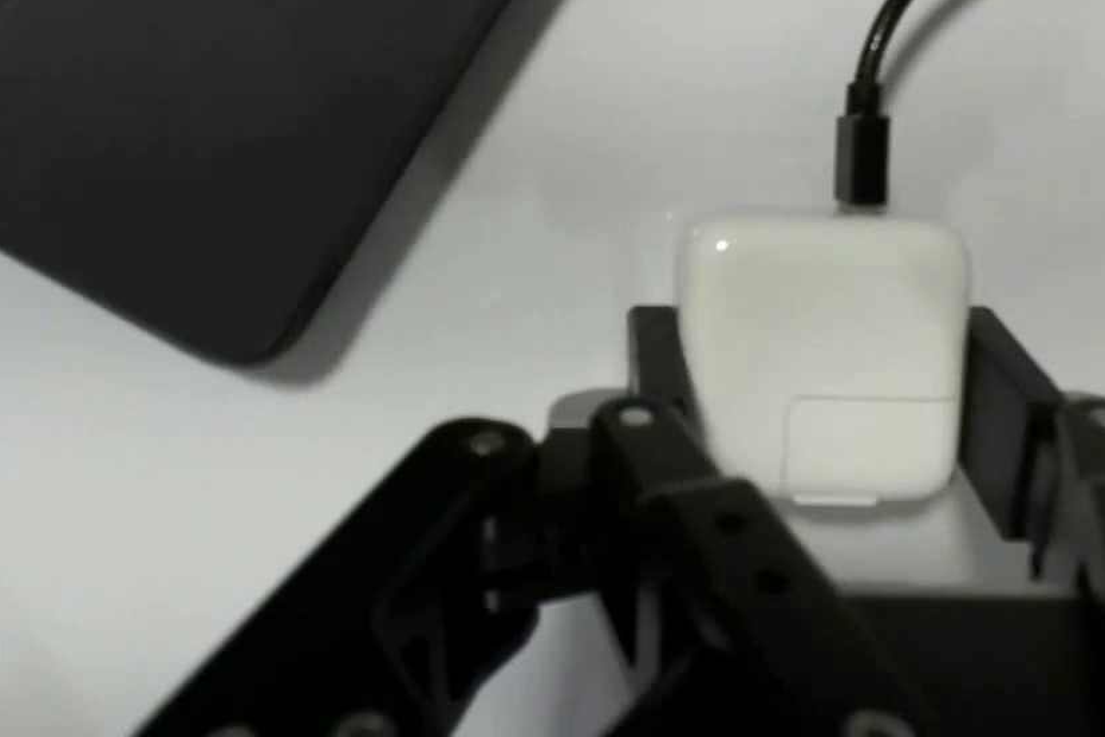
- To pick up the white adapter block, how wide is it across (millimetres)? Reply in plain English.
- Around 42 millimeters across.
- Could you tell me how far apart the flat dark laptop at (186, 42) and the white adapter block at (815, 308) really are (millimetres)? Reply in plain English.
- The distance is about 106 millimeters.
